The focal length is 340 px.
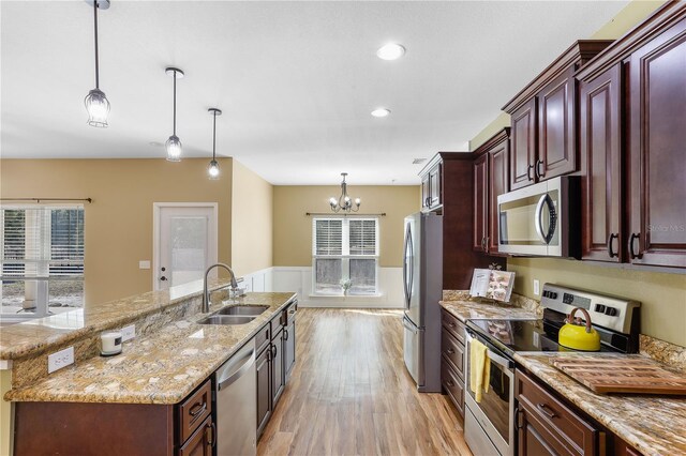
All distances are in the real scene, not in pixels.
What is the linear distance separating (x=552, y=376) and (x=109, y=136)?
4.71m

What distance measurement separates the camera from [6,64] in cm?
231

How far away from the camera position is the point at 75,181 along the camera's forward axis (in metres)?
5.02

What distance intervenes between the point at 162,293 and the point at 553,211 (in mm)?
2842

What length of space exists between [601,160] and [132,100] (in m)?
3.38

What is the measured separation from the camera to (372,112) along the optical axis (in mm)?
3160

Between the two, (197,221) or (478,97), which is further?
(197,221)

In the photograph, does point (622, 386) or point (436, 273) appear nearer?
point (622, 386)

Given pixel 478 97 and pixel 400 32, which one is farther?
pixel 478 97

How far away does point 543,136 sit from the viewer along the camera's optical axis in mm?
2043

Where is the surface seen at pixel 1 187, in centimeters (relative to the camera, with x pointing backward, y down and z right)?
(-502, -60, -507)

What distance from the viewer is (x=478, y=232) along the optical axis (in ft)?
10.7

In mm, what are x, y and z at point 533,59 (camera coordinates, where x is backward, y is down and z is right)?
(-2236, -1115, 1257)

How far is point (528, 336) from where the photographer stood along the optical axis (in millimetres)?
2107

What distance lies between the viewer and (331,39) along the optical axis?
201 cm

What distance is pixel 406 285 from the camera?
3.83 meters

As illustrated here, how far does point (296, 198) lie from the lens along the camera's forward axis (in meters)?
7.40

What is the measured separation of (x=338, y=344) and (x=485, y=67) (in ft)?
12.6

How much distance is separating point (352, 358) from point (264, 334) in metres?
2.05

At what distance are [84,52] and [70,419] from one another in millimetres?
2135

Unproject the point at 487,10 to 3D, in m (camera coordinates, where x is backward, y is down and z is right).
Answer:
(-1.75, -1.13, 0.74)

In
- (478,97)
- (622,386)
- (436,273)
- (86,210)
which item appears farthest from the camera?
(86,210)

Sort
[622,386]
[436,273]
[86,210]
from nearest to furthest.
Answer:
1. [622,386]
2. [436,273]
3. [86,210]
